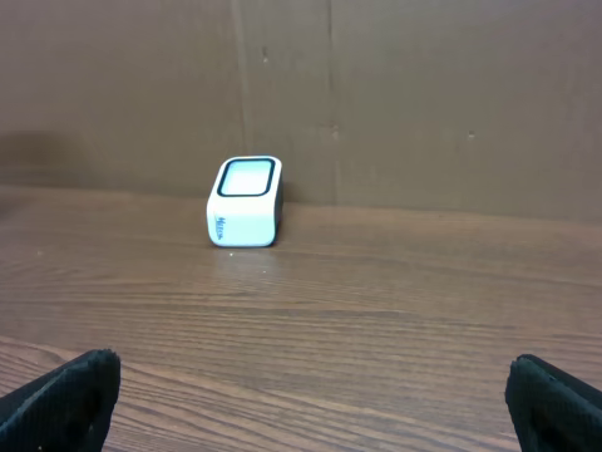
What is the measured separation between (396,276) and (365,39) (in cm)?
31.6

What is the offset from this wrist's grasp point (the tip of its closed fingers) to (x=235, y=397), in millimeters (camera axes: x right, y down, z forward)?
(-54, 100, 225)

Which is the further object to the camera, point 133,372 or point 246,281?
point 246,281

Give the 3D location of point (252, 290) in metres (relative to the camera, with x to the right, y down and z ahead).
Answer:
(-0.053, 0.071, 0.450)

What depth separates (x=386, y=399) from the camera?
30.7 cm

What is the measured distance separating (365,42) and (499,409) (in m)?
0.456

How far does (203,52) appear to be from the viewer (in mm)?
616

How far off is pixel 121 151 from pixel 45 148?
181 millimetres

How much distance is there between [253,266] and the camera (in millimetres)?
494

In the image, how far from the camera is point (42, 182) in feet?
2.781

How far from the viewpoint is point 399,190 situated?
607mm

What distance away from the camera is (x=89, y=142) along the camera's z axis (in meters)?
0.762

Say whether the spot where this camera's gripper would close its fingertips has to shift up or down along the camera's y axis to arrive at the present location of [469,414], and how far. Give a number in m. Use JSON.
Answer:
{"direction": "down", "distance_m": 0.102}

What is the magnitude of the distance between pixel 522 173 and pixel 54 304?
599 mm

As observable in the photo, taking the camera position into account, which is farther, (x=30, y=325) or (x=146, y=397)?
(x=30, y=325)

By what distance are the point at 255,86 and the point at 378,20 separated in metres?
0.200

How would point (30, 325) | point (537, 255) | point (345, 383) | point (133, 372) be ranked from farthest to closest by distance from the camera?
point (537, 255) > point (30, 325) > point (133, 372) > point (345, 383)

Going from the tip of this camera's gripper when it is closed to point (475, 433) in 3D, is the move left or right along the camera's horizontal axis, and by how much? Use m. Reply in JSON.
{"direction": "right", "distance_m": 0.118}

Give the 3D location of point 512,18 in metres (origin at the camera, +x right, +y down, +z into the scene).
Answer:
(0.253, -0.248, 0.473)

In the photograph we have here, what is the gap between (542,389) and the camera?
79 millimetres

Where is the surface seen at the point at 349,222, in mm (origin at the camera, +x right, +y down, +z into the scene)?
(70, -5, 588)

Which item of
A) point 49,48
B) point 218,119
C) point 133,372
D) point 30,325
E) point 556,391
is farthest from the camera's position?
point 49,48

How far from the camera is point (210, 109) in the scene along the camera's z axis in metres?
0.654

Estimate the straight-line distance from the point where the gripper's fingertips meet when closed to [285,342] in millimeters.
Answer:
288

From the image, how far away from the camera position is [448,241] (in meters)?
0.518

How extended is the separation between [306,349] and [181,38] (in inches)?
19.91

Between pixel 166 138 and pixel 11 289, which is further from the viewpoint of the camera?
pixel 166 138
